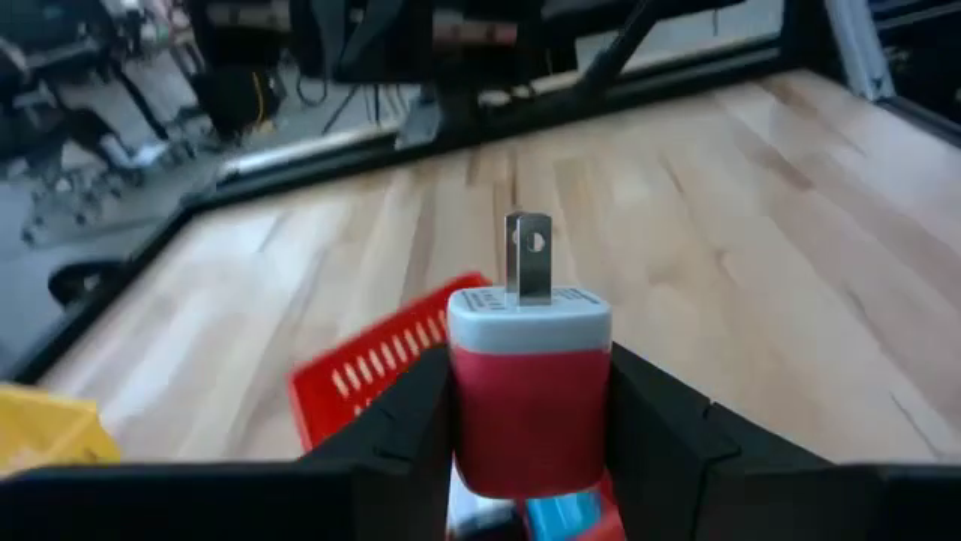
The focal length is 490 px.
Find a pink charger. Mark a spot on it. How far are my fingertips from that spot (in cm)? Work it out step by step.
Where the fingertips would meet: at (530, 360), depth ≈ 11.0 cm
Pink charger: at (529, 328), depth ≈ 8.1 cm
Ahead = object depth - fingertip depth = 8.1 - 11.0 = -2.9 cm
Right of the fingertips ≈ -0.3 cm
Down from the fingertips ≈ -1.0 cm
Total distance = √(ahead² + right² + down²) = √((-2.9)² + (-0.3)² + (-1.0)²) = 3.1 cm
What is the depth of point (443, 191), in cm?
47.9
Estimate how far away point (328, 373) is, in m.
0.245
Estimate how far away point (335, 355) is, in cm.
24.5
